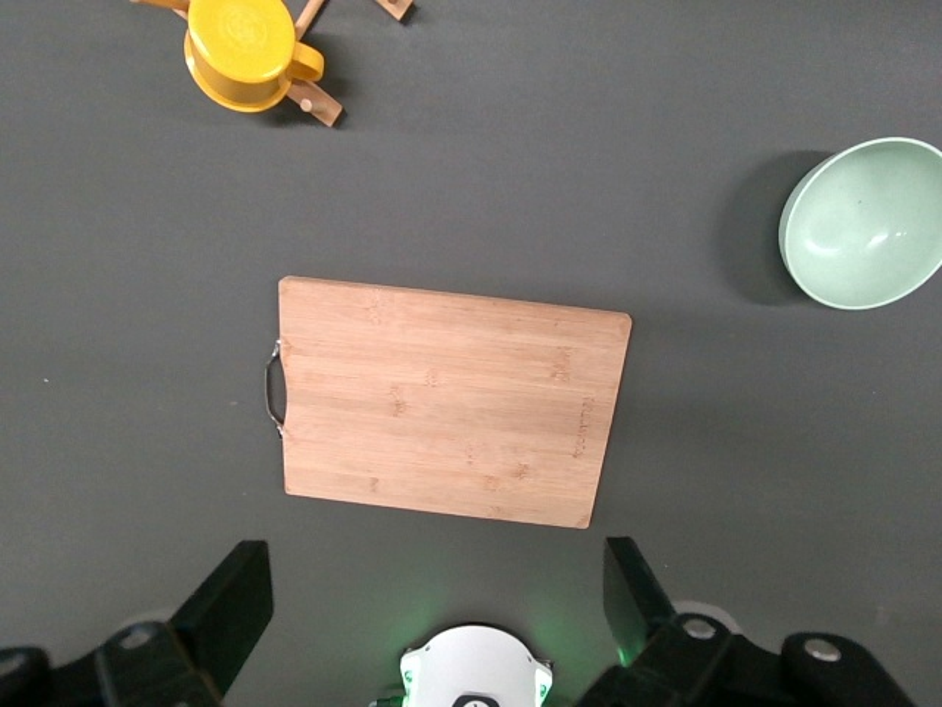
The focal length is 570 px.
**What are the coordinates, in centimetres, of the yellow cup in a camera-centered frame with axes x forward, y left, z up?**
[37.9, 15.5, 20.6]

